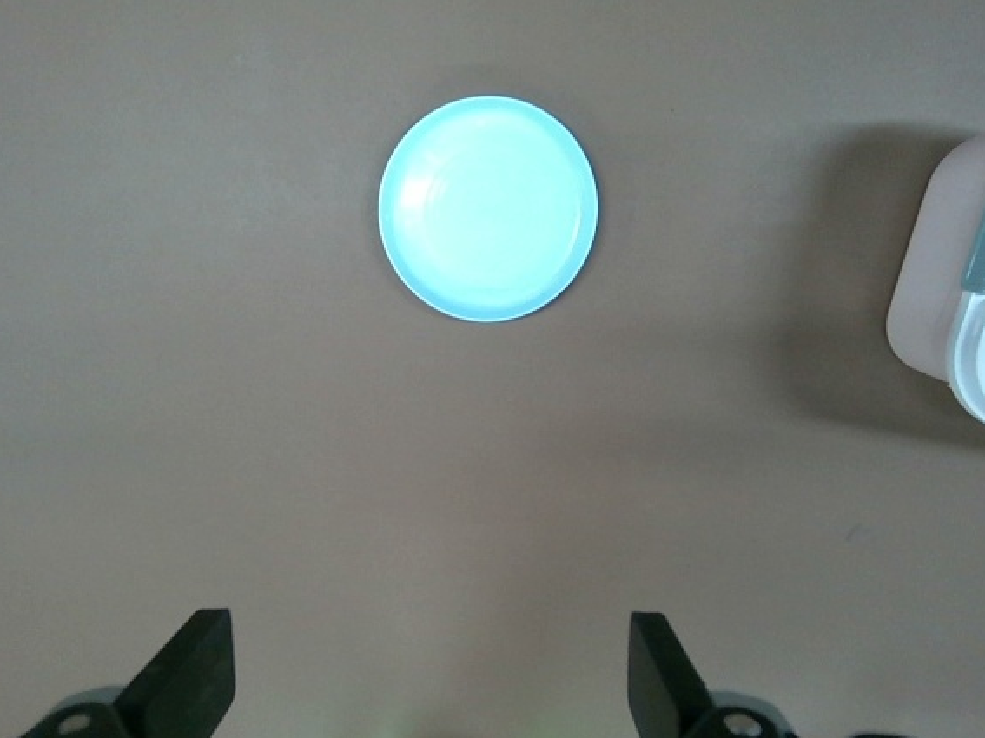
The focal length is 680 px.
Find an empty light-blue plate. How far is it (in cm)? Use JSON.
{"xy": [489, 209], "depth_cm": 57.8}
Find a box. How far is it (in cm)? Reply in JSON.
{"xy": [975, 283], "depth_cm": 43.4}
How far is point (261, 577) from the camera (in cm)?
67.8
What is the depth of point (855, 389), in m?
0.603
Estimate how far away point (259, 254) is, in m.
0.605
